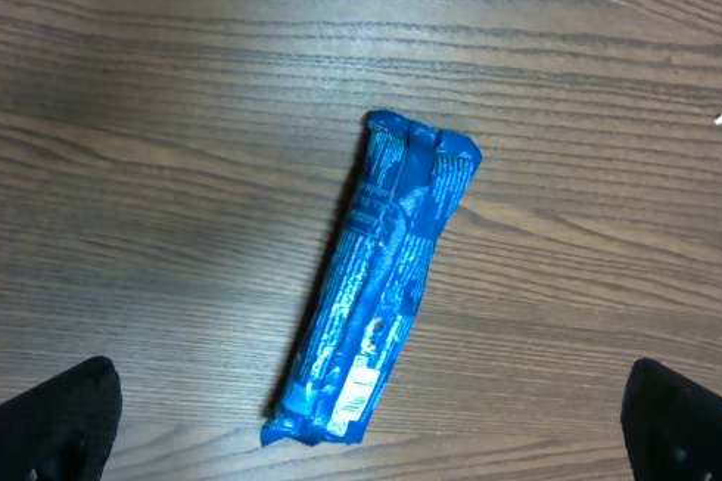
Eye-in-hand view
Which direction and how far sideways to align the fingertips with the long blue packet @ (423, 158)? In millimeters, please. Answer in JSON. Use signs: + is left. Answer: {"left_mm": -29}
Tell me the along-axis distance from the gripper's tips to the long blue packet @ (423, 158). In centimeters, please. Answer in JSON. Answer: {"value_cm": 15.5}
